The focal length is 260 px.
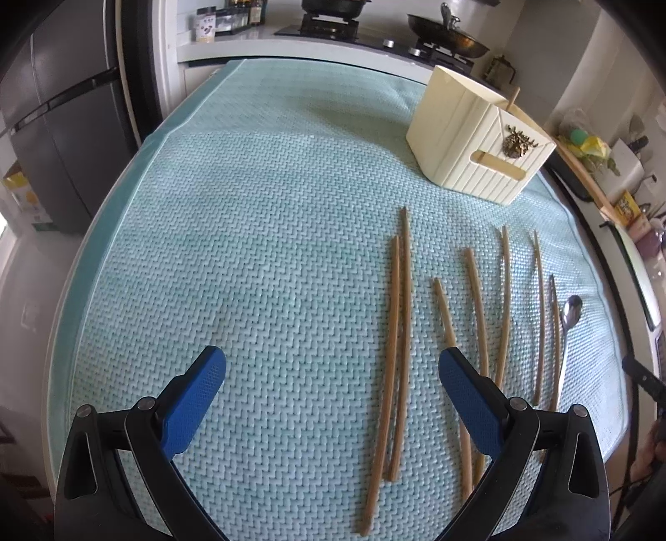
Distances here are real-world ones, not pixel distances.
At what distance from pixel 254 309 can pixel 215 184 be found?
135 millimetres

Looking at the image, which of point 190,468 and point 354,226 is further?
point 354,226

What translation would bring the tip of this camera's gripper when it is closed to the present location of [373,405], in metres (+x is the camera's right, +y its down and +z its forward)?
(0.027, 0.049, 0.019)

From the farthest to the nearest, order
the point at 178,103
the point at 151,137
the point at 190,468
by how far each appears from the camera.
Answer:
the point at 178,103 > the point at 151,137 > the point at 190,468

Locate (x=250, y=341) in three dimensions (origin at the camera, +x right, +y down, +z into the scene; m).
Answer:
(-0.052, 0.042, 0.157)

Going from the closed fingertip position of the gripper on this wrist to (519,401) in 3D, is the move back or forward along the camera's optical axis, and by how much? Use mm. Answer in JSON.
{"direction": "back", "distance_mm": 67}

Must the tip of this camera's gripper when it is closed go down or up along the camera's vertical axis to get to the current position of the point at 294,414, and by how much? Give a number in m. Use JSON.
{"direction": "down", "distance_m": 0.050}

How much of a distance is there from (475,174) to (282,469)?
0.339 meters

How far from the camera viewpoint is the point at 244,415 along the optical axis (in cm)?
13.3

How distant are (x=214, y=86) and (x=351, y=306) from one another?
46.5 cm

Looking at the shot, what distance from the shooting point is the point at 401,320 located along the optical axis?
0.183m

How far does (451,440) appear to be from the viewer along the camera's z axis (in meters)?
0.141

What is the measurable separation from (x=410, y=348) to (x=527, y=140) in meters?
0.265

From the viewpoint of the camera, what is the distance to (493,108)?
17.6 cm

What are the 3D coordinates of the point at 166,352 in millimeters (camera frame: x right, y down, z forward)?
(-109, 51, 140)

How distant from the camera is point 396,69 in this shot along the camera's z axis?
0.492 m

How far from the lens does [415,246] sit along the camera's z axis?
22.3 cm

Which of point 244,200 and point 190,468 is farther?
point 244,200

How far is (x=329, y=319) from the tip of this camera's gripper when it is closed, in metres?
0.045

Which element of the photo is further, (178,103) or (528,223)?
(178,103)

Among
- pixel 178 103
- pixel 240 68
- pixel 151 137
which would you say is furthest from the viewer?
pixel 178 103

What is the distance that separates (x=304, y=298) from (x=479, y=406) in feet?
0.438

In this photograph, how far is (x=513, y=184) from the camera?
262mm

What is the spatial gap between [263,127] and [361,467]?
0.354 meters

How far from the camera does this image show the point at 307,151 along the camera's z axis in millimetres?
262

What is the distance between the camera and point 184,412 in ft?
0.226

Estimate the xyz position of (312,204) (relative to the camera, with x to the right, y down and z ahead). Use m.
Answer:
(-0.016, -0.063, 0.225)
